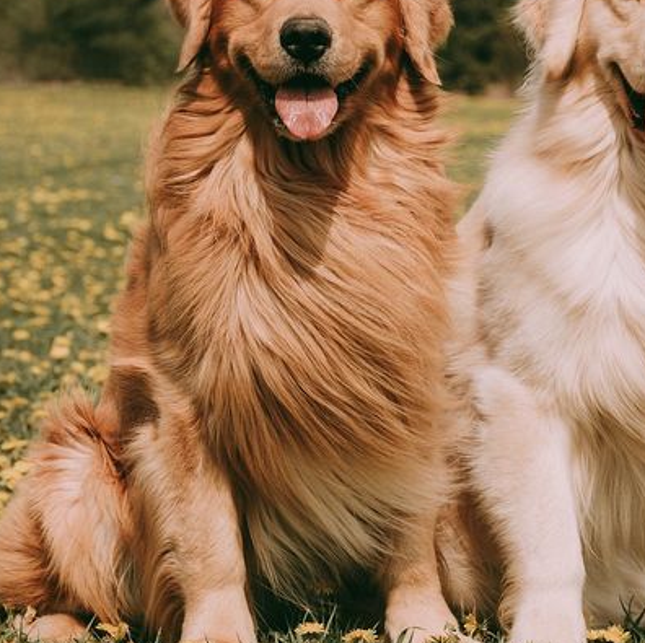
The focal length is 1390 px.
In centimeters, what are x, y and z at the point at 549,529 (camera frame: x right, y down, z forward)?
(57, 52, 347)

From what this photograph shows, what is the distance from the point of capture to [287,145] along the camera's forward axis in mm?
3531

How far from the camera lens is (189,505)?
3.48 meters

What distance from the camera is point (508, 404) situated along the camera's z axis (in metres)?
3.50

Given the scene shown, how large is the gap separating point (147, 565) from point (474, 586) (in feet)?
2.95

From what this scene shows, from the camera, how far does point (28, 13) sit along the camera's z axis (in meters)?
46.4

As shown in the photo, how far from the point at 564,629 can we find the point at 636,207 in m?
1.07

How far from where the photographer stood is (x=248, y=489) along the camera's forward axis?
140 inches

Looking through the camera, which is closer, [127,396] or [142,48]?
[127,396]

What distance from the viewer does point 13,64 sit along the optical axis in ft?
153

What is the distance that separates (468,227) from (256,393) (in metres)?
0.85

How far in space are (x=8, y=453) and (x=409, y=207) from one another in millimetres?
2100

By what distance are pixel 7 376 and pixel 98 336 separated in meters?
1.18

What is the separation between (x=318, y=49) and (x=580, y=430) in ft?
3.81

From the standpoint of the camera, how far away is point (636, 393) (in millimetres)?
3422

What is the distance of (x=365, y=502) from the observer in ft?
11.7

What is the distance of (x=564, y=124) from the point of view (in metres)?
3.61

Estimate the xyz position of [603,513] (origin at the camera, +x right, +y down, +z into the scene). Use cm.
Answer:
(74, 51, 365)

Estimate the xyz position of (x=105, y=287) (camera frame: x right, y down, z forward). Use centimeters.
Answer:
(-138, -22, 905)

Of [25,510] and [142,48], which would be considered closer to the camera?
[25,510]
